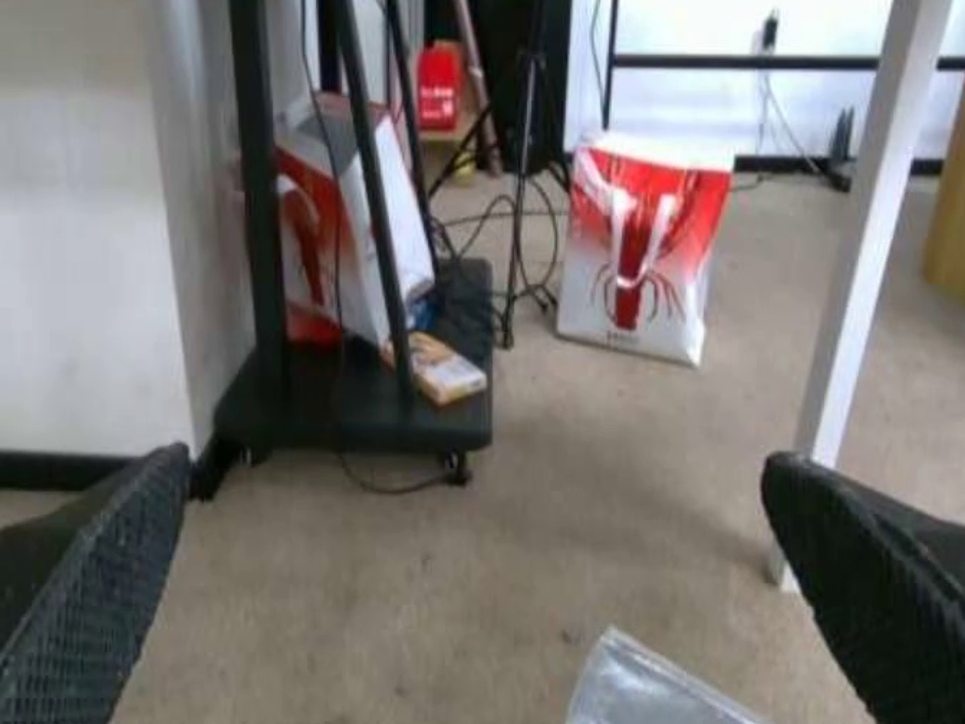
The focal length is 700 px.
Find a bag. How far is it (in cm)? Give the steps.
Location: (642, 206)
Endpoints: (568, 235), (710, 259)
Size in pixels = √((710 - 568)² + (259 - 235)²) = 144 px
Physical size ≈ 27.1 cm
Depth = focal length × physical size / size in pixels = 700 × 27.1 / 144 = 131.7 cm
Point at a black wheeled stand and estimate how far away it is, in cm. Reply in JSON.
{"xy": [293, 395], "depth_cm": 111.5}
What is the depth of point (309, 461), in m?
1.117
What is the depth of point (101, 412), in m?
1.009
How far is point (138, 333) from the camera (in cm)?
96.0
